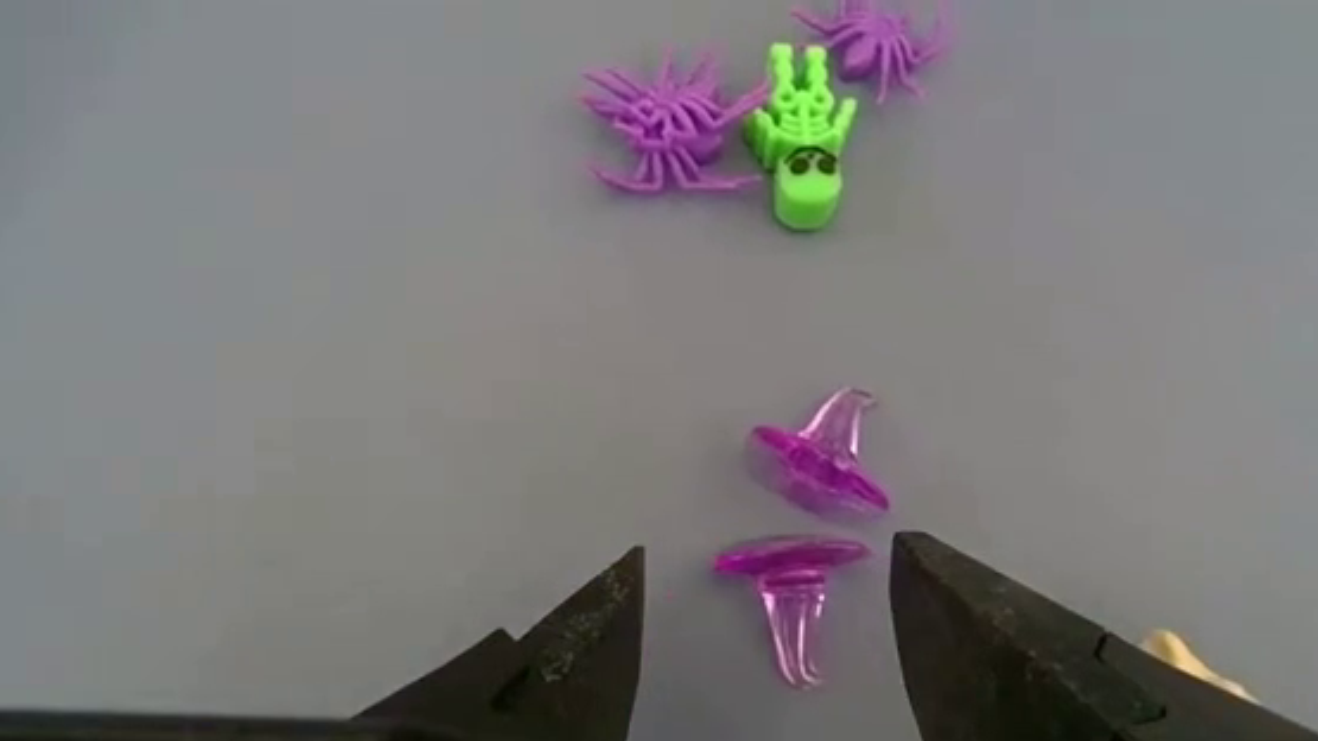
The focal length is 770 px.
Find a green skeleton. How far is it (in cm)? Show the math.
Position in the image: (796, 134)
Edges: (748, 126), (843, 144)
Size in the image = sqrt((843 - 748)^2 + (144 - 126)^2) = 97 px
Real size ≈ 1.7 cm
Depth = focal length * real size / size in the image = 770 * 1.7 / 97 = 13.5 cm
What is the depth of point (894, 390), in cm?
13.1
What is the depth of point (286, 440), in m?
0.120
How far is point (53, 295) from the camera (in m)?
0.124
